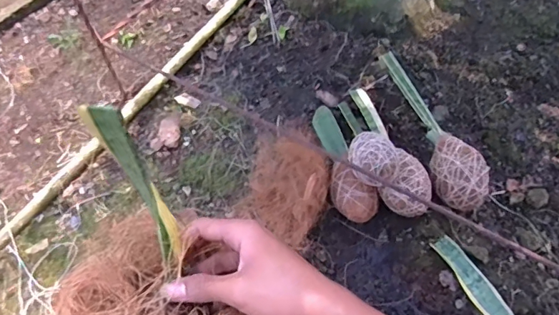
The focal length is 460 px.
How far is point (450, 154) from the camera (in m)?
0.71
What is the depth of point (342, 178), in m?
0.71
